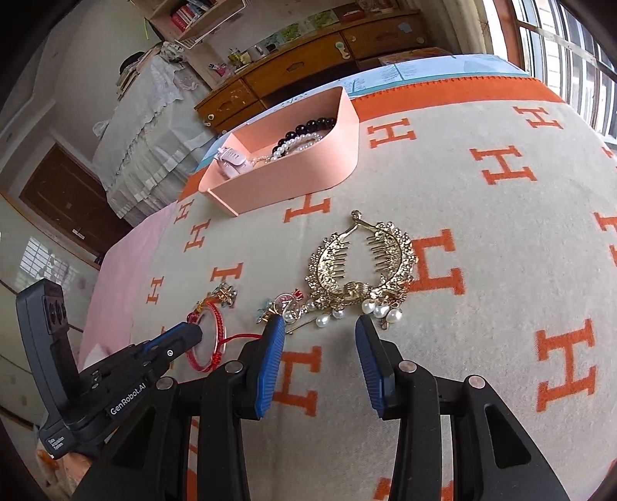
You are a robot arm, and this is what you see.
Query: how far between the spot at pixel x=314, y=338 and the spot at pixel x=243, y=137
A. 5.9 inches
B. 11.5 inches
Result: B. 11.5 inches
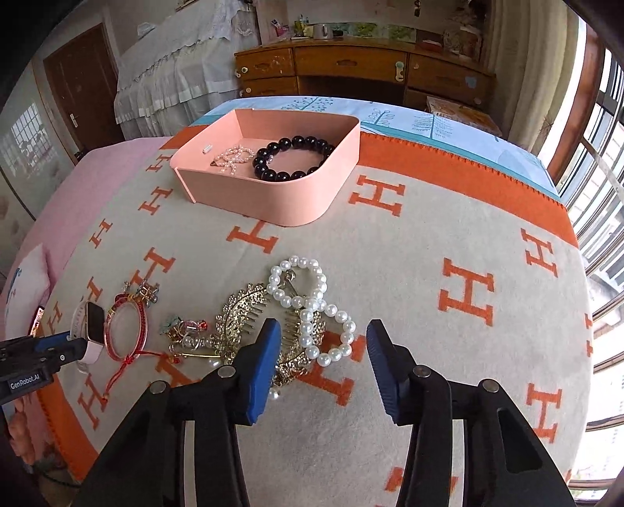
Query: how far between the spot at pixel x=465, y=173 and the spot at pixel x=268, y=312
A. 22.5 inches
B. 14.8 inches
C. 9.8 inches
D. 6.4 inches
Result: C. 9.8 inches
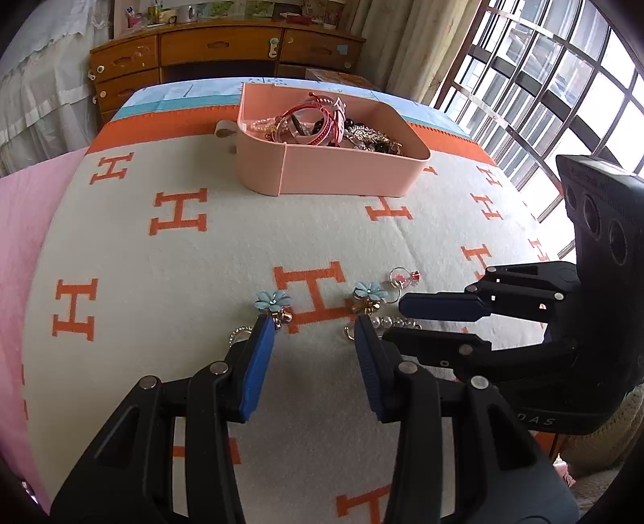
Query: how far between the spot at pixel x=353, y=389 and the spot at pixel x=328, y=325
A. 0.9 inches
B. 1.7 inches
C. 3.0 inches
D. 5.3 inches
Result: B. 1.7 inches
